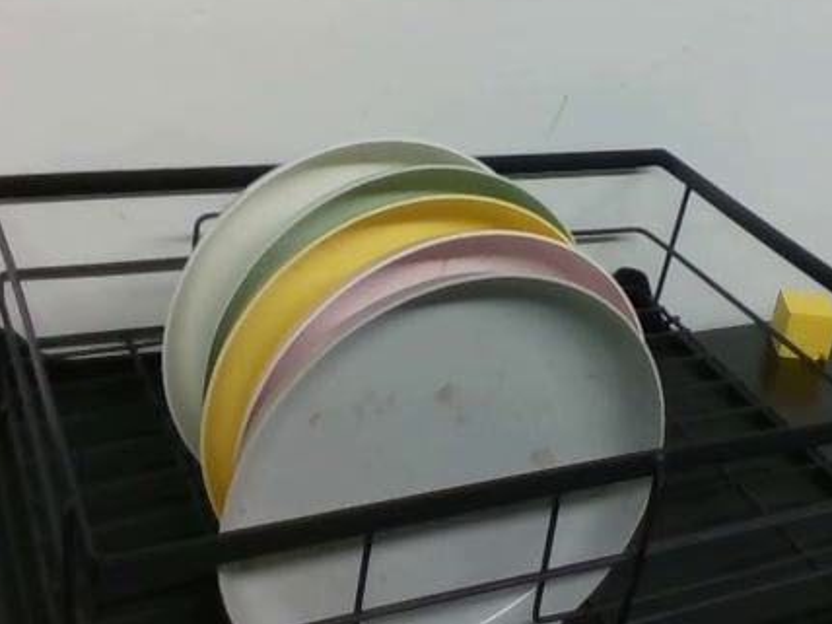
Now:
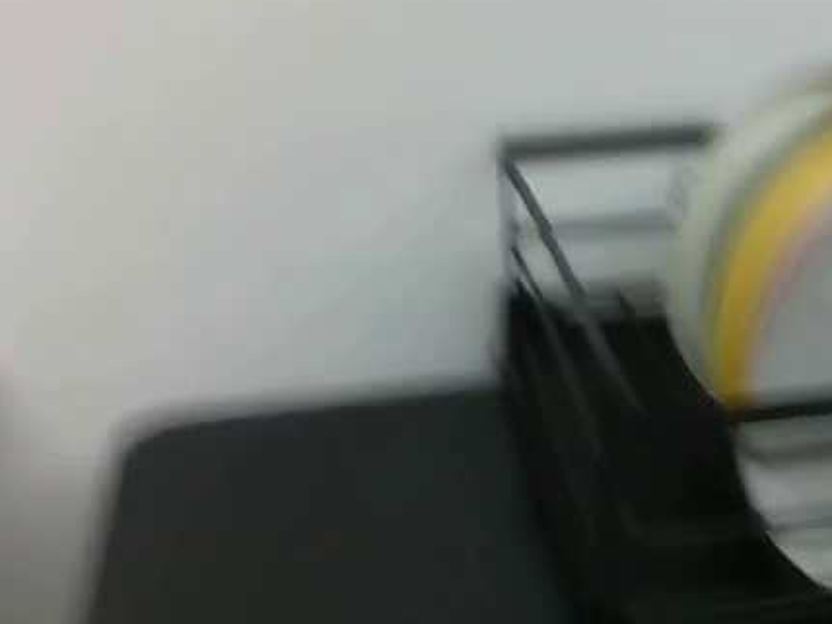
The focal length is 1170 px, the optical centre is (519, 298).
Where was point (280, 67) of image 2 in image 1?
out of view
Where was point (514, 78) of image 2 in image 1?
[3, 110]
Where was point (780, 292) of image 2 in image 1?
[272, 402]
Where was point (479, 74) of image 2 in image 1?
out of view
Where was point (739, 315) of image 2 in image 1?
[232, 420]
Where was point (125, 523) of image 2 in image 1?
out of view
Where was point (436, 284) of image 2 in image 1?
out of view
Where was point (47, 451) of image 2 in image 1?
out of view
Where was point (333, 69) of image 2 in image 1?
out of view
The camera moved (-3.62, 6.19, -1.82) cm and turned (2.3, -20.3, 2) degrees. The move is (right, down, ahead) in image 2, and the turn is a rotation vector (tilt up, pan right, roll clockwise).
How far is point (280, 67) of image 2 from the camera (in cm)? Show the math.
Match in image 1: out of view, so can't triangulate
Depth by eye ≈ 64.7 cm
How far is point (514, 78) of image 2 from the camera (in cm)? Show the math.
Match in image 1: (3, 110)
Lens distortion: small
Without the rotation = (3, 110) rotated by (-2.3, 20.3, -2) degrees = (444, 182)
Parallax in y = 182 - 78 = 104 px
Pixels from centre = 182 - 298 = -116 px
Depth = (focal length * move down - pixels from centre * move ahead) / parallax = (1170 * 6.19 - (-116) * (-1.82)) / 104 = (7242.3 - 211.12) / 104 = 7031.18 / 104 = 67.6 cm
